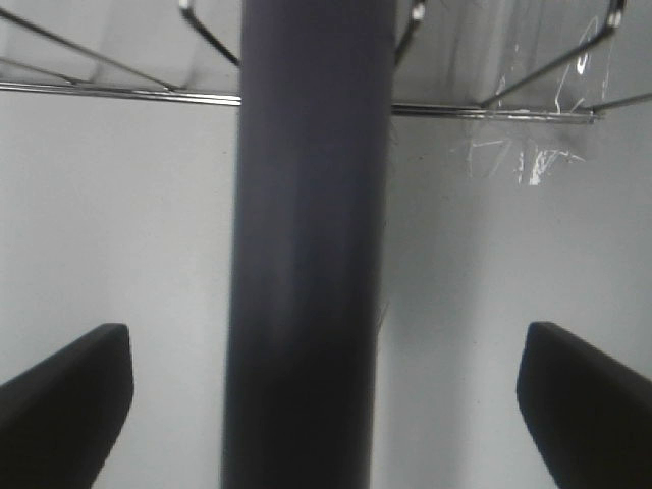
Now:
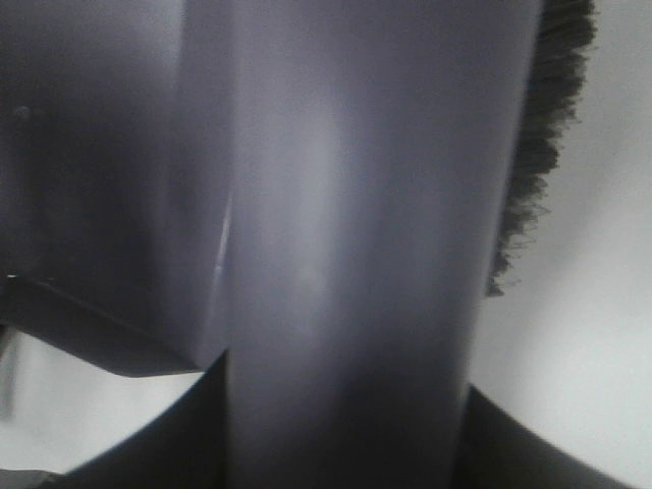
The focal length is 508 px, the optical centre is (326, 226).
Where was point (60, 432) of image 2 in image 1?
out of view
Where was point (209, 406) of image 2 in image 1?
on the gripper
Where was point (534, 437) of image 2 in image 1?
on the gripper
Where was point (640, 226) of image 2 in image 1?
out of view
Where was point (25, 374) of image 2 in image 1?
out of view
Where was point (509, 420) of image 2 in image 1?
on the gripper
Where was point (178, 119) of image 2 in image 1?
out of view
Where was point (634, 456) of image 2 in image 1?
out of view
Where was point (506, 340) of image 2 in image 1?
out of view
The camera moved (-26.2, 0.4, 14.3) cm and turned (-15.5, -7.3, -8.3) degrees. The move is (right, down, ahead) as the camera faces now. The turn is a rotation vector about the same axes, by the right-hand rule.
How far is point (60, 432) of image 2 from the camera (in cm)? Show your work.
In image 1: out of view, so can't triangulate
Depth ~ 24.4 cm
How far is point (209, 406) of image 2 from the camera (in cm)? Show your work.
In image 1: it moves with the camera, so can't triangulate
Depth ~ 8.1 cm
